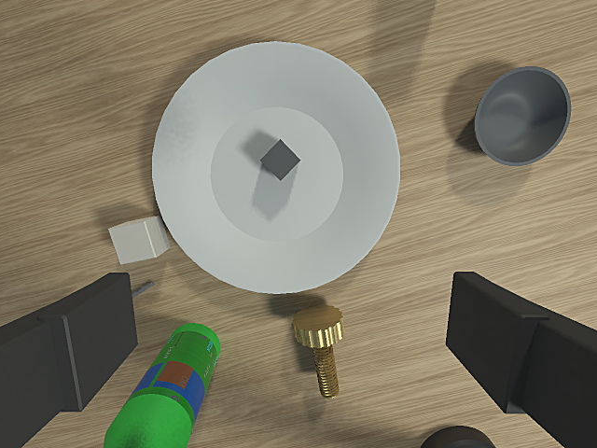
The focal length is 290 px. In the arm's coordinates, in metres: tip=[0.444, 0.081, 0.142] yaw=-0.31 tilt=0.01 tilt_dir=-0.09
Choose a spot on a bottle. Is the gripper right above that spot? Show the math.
Bottle: pixel (168, 393)
Spot straight below the gripper: (288, 215)
Offset right in the picture ≈ -0.089 m
Offset up in the picture ≈ -0.116 m
Picture right, in the arm's axes = (cos(yaw), sin(yaw)) = (cos(-0.31), sin(-0.31)) = (0.952, -0.305)
Picture up, in the arm's axes = (-sin(yaw), cos(yaw)) = (0.305, 0.952)
Move = offset right * picture right + offset up * picture up = -0.089 * (0.952, -0.305) + (-0.116) * (0.305, 0.952) = (-0.120, -0.083) m
Target = tip + move = (0.444, 0.081) + (-0.120, -0.083) = (0.324, -0.002) m
Distance to move = sqrt((-0.120)^2 + (-0.083)^2) = 0.146 m
Lined up (within 0.02 m)? 0.146 >= 0.02, so no
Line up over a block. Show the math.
Block: pixel (280, 160)
Spot straight below the gripper: (288, 215)
Offset right in the picture ≈ -0.006 m
Offset up in the picture ≈ 0.052 m
Picture right, in the arm's axes = (cos(yaw), sin(yaw)) = (cos(-0.31), sin(-0.31)) = (0.952, -0.305)
Picture up, in the arm's axes = (-sin(yaw), cos(yaw)) = (0.305, 0.952)
Move = offset right * picture right + offset up * picture up = -0.006 * (0.952, -0.305) + 0.052 * (0.305, 0.952) = (0.010, 0.051) m
Target = tip + move = (0.444, 0.081) + (0.010, 0.051) = (0.454, 0.132) m
Distance to move = sqrt(0.010^2 + 0.051^2) = 0.052 m
Lined up already (within 0.02 m)? 0.052 >= 0.02, so no
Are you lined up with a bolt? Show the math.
Bolt: pixel (320, 333)
Spot straight below the gripper: (288, 215)
Offset right in the picture ≈ 0.028 m
Offset up in the picture ≈ -0.097 m
Picture right, in the arm's axes = (cos(yaw), sin(yaw)) = (cos(-0.31), sin(-0.31)) = (0.952, -0.305)
Picture up, in the arm's axes = (-sin(yaw), cos(yaw)) = (0.305, 0.952)
Move = offset right * picture right + offset up * picture up = 0.028 * (0.952, -0.305) + (-0.097) * (0.305, 0.952) = (-0.003, -0.101) m
Target = tip + move = (0.444, 0.081) + (-0.003, -0.101) = (0.441, -0.020) m
Distance to move = sqrt((-0.003)^2 + (-0.101)^2) = 0.101 m
Lined up (within 0.02 m)? 0.101 >= 0.02, so no
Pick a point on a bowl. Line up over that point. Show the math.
Bowl: pixel (522, 116)
Spot straight below the gripper: (288, 215)
Offset right in the picture ≈ 0.210 m
Offset up in the picture ≈ 0.089 m
Picture right, in the arm's axes = (cos(yaw), sin(yaw)) = (cos(-0.31), sin(-0.31)) = (0.952, -0.305)
Picture up, in the arm's axes = (-sin(yaw), cos(yaw)) = (0.305, 0.952)
Move = offset right * picture right + offset up * picture up = 0.210 * (0.952, -0.305) + 0.089 * (0.305, 0.952) = (0.227, 0.021) m
Target = tip + move = (0.444, 0.081) + (0.227, 0.021) = (0.671, 0.102) m
Distance to move = sqrt(0.227^2 + 0.021^2) = 0.228 m
Lined up already (within 0.02 m)? 0.228 >= 0.02, so no
